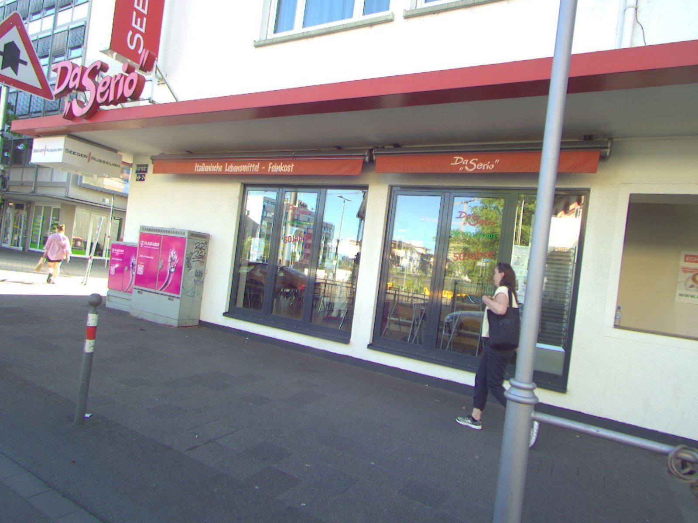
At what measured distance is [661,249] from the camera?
644cm

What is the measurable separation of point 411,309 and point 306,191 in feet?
8.45

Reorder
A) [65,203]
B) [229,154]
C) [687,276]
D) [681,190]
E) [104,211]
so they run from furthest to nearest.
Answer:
1. [104,211]
2. [65,203]
3. [229,154]
4. [687,276]
5. [681,190]

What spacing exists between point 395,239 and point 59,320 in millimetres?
5808

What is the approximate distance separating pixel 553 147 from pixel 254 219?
693 cm

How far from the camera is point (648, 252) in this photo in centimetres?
652

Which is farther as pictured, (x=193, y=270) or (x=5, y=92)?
(x=193, y=270)

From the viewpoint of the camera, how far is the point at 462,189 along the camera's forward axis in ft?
19.6

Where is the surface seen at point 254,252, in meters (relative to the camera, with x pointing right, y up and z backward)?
(-1.73, 0.16, -7.85)

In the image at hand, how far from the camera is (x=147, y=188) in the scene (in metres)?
9.33

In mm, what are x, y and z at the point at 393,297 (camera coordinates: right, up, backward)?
(725, -556, -6957)

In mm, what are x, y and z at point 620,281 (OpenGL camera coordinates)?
(3090, -225, -4883)

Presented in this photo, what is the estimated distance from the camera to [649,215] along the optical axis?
6542 mm

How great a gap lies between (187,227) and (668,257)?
8.30 m

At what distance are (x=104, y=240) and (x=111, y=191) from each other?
2881 millimetres

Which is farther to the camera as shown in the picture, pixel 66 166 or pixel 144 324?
pixel 66 166

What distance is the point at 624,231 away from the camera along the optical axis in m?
4.98

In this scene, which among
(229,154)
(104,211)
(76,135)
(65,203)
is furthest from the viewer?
(104,211)

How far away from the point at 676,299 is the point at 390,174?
4.53 m

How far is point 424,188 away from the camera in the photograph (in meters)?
6.34

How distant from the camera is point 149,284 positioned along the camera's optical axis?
825cm

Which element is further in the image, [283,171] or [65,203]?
[65,203]

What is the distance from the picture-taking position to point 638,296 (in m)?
6.52
